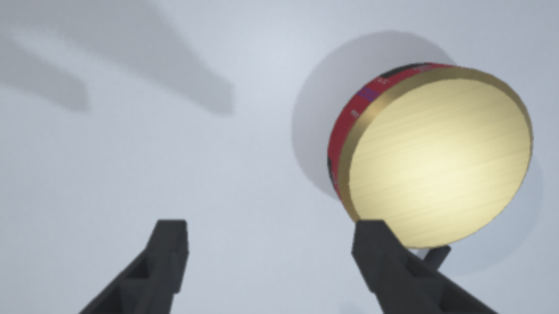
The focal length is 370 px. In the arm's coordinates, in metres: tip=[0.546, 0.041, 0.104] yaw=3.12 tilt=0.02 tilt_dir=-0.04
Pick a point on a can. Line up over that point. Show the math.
Can: at (431, 151)
Where the gripper would land: (263, 160)
Offset right in the picture ≈ 0.070 m
Offset up in the picture ≈ 0.017 m
Picture right, in the arm's axes = (cos(yaw), sin(yaw)) = (cos(3.12), sin(3.12)) = (-1.000, 0.022)
Picture up, in the arm's axes = (-sin(yaw), cos(yaw)) = (-0.022, -1.000)
Move = offset right × picture right + offset up × picture up = 0.070 × (-1.000, 0.022) + 0.017 × (-0.022, -1.000) = (-0.070, -0.015) m
Target = tip + move = (0.546, 0.041) + (-0.070, -0.015) = (0.476, 0.026) m
Length of the move = √((-0.070)² + (-0.015)²) = 0.072 m
Lined up before the move (within 0.02 m)? 0.072 ≥ 0.02, so no
